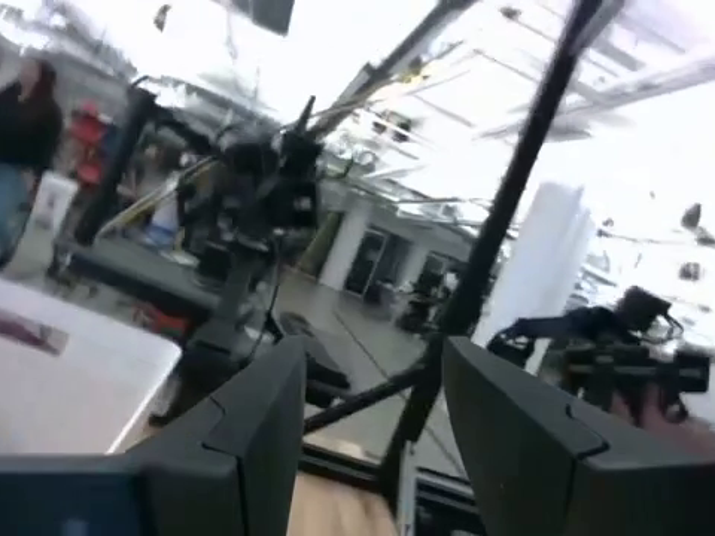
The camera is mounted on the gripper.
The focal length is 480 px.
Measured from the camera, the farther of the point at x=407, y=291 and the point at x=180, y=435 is the point at x=407, y=291.
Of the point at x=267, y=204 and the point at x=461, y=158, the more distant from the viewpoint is the point at x=461, y=158.
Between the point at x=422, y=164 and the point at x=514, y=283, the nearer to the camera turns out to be the point at x=514, y=283.
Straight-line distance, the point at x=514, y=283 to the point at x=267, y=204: 301 centimetres.
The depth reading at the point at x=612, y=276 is 370 centimetres.
